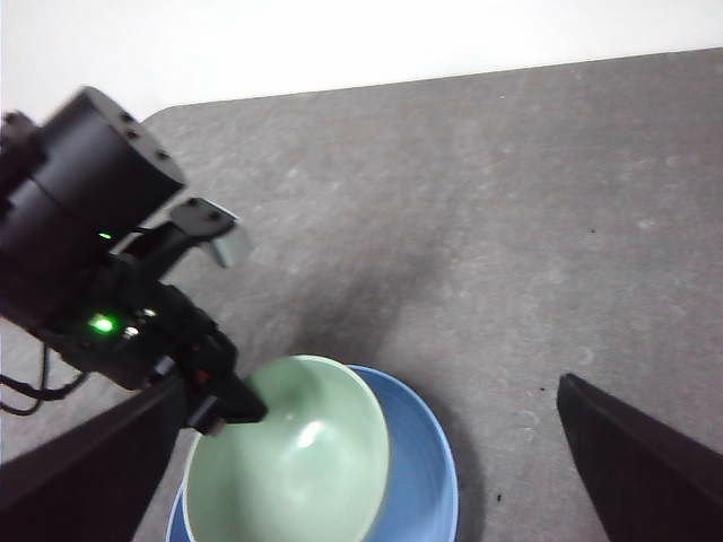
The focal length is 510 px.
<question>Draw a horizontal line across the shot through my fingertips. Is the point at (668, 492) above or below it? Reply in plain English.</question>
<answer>The point at (668, 492) appears below the fingertips in the shot.</answer>
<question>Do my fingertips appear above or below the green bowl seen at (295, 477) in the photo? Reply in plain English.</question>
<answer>In the photo, the fingertips are above the green bowl seen at (295, 477).</answer>
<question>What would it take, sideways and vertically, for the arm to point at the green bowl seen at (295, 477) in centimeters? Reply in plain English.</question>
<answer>For the TCP to aim directly at the green bowl, the required in-plane correction is 5.1 centimeters left and 18.2 centimeters down.</answer>
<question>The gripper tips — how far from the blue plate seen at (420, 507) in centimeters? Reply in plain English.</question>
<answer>The separation between the fingertips and the blue plate seen at (420, 507) measures 24.0 centimeters.</answer>
